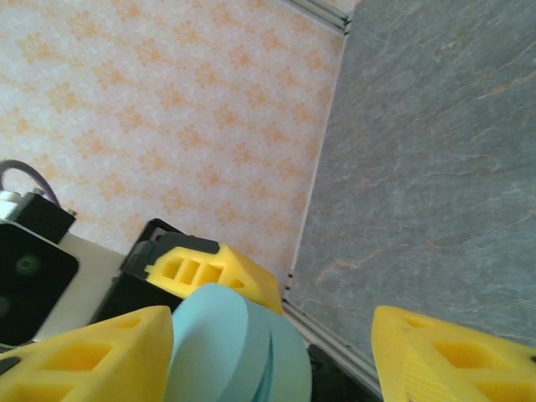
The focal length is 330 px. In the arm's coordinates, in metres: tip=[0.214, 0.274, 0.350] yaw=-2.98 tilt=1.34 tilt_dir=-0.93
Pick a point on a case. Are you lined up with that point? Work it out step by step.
Case: at (226, 343)
Where the gripper would land, going straight down: (272, 321)
Gap right in the picture ~ -0.003 m
Gap up in the picture ~ -0.007 m
Picture right, in the arm's axes = (cos(yaw), sin(yaw)) = (cos(-2.98), sin(-2.98)) = (-0.987, -0.161)
Picture up, in the arm's axes = (-sin(yaw), cos(yaw)) = (0.161, -0.987)
Move = gap right * picture right + gap up * picture up = -0.003 * (-0.987, -0.161) + (-0.007) * (0.161, -0.987) = (0.002, 0.007) m
New position = tip + move = (0.214, 0.274) + (0.002, 0.007) = (0.216, 0.281) m
Length of the move = sqrt(0.002**2 + 0.007**2) = 0.007 m
Lined up (within 0.02 m)? 0.007 < 0.02, so yes
